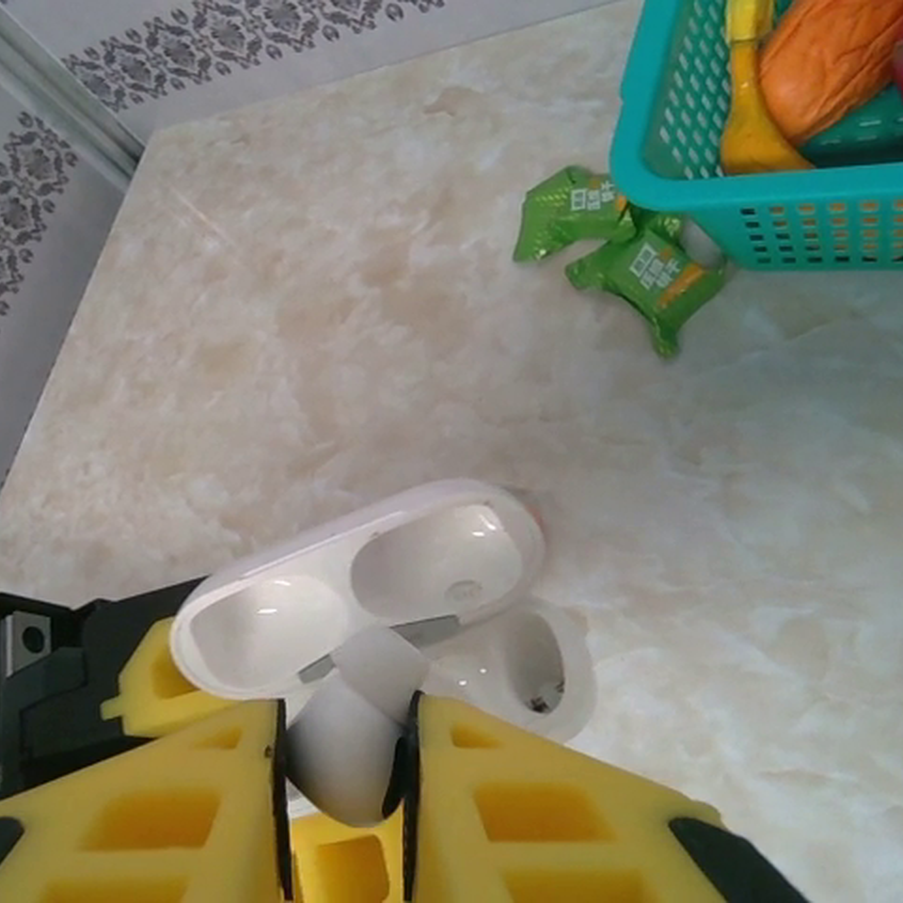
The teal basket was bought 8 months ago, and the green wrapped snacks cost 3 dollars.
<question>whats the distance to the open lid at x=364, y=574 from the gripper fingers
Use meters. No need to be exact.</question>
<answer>around 0.03 m</answer>
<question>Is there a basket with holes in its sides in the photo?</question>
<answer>Yes, there is</answer>
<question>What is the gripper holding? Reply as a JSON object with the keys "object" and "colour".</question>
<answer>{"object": "earbud", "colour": "white"}</answer>
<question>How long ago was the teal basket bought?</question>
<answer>8 months ago</answer>
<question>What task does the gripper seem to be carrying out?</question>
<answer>Handling an earbud at its case</answer>
